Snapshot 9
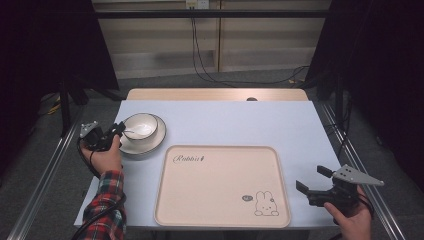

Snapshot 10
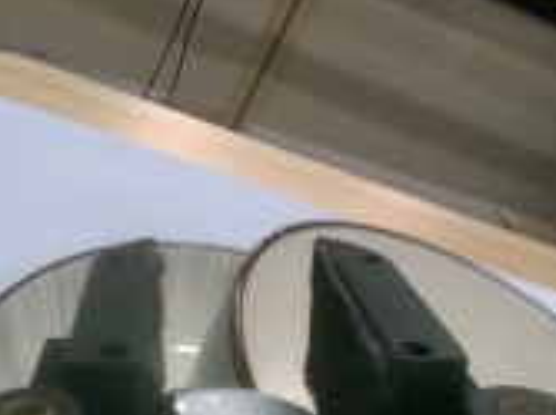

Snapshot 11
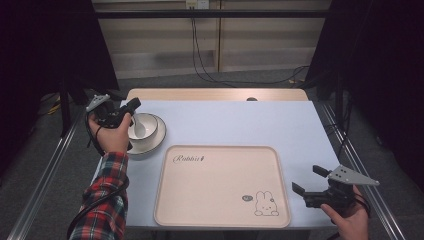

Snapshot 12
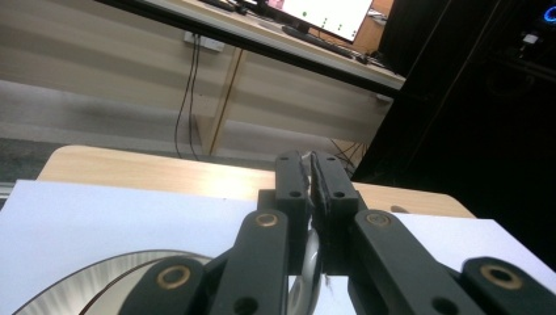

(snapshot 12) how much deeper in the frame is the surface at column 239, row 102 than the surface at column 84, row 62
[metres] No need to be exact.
My estimate is 0.4 m.

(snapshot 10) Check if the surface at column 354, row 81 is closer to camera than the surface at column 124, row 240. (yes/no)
No.

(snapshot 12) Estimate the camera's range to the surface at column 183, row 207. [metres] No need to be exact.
Close to 0.3 m.

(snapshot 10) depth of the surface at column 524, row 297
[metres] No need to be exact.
That's 0.2 m.

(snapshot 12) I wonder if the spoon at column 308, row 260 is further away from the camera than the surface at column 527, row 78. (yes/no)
No.

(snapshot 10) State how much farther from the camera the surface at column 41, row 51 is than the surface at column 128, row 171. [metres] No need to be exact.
Estimated 1.0 m.

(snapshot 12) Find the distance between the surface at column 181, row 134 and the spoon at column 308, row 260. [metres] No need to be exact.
Best guess: 1.6 m.

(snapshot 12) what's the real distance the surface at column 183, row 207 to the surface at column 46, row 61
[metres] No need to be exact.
Roughly 1.2 m in a straight line.

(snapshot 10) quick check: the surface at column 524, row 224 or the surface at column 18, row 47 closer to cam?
The closer one is the surface at column 18, row 47.

